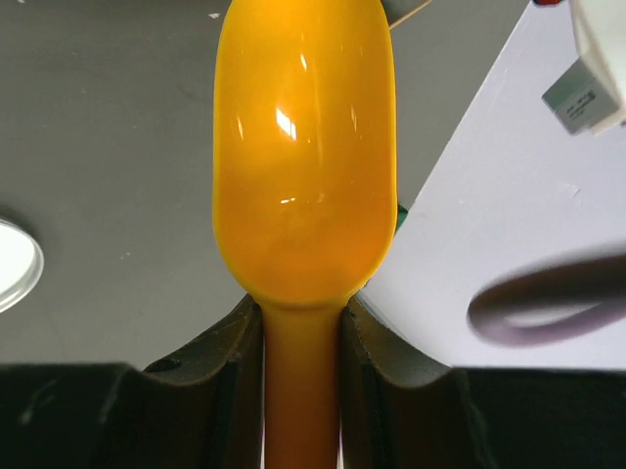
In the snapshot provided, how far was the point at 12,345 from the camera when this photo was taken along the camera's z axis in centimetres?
28.0

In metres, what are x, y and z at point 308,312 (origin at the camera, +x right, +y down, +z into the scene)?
(-0.001, 0.021, 0.110)

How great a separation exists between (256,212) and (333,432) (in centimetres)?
7.0

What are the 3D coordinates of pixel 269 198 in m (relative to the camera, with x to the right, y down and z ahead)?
(-0.012, -0.011, 0.106)

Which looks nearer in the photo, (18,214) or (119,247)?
(18,214)

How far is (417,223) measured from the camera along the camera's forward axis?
2.154 ft

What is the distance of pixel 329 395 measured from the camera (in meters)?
0.114

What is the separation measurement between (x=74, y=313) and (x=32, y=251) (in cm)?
8.3

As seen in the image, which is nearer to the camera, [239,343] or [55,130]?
[239,343]

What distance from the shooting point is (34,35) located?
16.8cm

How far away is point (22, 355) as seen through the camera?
0.966 feet

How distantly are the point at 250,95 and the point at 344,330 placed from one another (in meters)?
0.068

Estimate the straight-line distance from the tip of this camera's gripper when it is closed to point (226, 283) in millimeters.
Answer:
291

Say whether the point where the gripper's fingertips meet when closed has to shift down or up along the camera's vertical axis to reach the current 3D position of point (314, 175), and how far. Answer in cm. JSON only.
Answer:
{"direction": "up", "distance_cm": 3.7}

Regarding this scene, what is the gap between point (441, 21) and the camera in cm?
35.3

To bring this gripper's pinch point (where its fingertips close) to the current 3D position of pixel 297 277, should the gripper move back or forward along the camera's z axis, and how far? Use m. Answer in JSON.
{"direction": "back", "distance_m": 0.041}

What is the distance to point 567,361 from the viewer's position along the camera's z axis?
0.539 metres

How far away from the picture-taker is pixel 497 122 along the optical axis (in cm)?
50.6

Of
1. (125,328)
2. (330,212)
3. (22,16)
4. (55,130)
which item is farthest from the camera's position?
(125,328)

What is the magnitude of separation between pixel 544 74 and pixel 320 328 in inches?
19.09

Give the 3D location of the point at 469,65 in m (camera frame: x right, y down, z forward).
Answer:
(0.185, -0.202, 0.447)

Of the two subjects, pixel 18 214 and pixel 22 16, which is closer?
pixel 22 16

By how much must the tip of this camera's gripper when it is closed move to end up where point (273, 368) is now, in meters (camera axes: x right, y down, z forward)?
(-0.008, 0.018, -0.037)

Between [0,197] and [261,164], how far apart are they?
184 mm

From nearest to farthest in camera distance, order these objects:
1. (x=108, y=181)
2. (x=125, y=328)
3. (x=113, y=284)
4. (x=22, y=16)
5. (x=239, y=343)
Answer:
(x=239, y=343) → (x=22, y=16) → (x=108, y=181) → (x=113, y=284) → (x=125, y=328)

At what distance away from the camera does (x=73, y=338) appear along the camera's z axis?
1.051 ft

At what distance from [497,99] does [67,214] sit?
50.0cm
